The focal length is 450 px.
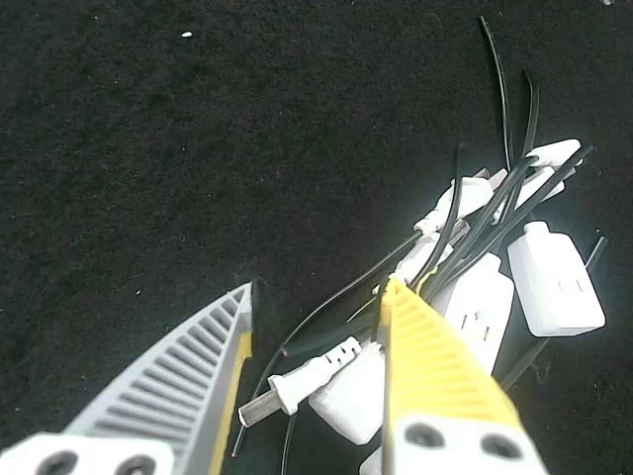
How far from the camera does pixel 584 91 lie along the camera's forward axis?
28.0 centimetres

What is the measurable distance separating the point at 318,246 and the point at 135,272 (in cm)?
7.9

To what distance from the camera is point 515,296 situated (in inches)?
8.93

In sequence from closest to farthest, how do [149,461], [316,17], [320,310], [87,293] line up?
[149,461] < [87,293] < [320,310] < [316,17]

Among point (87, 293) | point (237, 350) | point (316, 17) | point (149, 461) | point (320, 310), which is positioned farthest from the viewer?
point (316, 17)

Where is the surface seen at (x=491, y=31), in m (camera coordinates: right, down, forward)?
(0.111, -0.119, 0.269)

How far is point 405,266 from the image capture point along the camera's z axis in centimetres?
20.1

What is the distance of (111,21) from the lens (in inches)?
8.02

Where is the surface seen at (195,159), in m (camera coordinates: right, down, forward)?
(-0.049, -0.032, 0.200)

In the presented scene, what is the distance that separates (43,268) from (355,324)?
124 millimetres

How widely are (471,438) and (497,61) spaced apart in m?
0.246

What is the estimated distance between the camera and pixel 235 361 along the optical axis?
107mm

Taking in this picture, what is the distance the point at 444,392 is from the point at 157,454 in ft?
0.177

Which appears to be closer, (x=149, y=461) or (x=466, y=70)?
(x=149, y=461)

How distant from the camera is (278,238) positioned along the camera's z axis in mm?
202

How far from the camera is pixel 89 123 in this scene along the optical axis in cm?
19.1

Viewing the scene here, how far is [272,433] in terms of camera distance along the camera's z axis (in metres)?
0.182

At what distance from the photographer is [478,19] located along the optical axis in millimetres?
268

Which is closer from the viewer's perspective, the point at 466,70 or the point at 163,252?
the point at 163,252

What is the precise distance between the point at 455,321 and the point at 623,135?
0.616 feet

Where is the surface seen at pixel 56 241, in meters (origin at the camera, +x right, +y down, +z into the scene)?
(-0.097, 0.004, 0.178)

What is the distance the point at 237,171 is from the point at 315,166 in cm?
3.7
